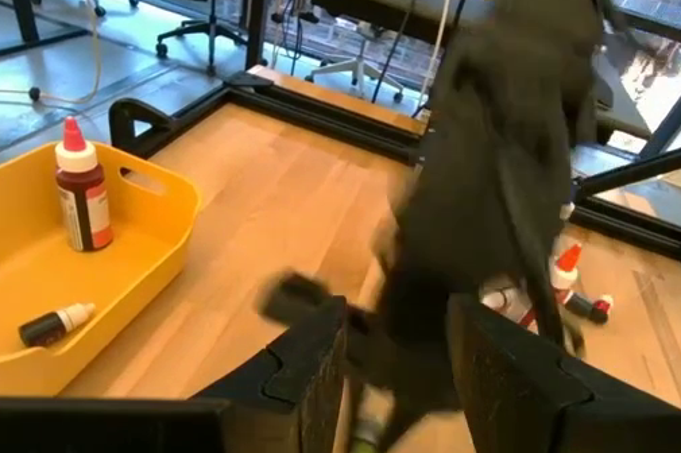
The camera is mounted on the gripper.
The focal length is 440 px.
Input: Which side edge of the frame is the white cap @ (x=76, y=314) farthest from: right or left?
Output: Right
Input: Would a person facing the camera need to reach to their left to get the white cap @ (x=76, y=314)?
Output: No
